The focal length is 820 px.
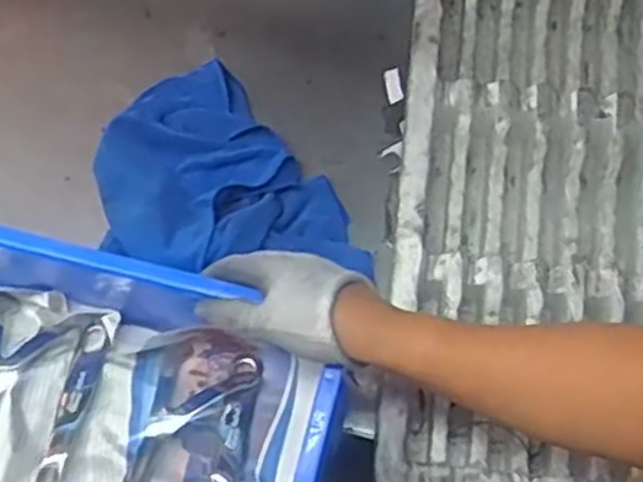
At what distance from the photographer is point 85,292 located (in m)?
0.675

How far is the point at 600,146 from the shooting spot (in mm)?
729

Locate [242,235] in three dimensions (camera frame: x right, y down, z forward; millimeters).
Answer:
(-69, -4, 743)

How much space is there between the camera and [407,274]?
2.217 ft

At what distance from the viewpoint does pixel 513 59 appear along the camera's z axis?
2.624 feet

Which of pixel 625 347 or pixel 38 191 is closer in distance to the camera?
pixel 625 347

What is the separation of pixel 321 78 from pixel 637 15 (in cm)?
31.4

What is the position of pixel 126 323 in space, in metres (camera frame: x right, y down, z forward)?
(-0.162, 0.070, 0.693)

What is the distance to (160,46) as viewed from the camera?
89.8 cm

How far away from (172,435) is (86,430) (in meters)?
0.068

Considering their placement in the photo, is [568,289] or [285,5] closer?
[568,289]

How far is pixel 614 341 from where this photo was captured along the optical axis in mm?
452

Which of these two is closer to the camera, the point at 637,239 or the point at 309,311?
the point at 309,311

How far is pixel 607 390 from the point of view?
0.448m

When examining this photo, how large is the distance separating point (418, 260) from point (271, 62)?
30.4 centimetres

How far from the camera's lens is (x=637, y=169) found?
0.723 m

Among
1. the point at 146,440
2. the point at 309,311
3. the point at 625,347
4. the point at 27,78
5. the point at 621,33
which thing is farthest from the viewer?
the point at 27,78

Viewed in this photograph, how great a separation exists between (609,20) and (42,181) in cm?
57.6

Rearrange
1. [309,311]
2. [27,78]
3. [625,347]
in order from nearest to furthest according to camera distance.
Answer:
[625,347] < [309,311] < [27,78]

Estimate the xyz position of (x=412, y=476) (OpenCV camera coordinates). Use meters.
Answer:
(0.071, 0.183, 0.621)

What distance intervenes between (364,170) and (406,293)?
19.1 cm

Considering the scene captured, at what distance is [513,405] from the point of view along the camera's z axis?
47.9cm

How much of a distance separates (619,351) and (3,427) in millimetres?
467
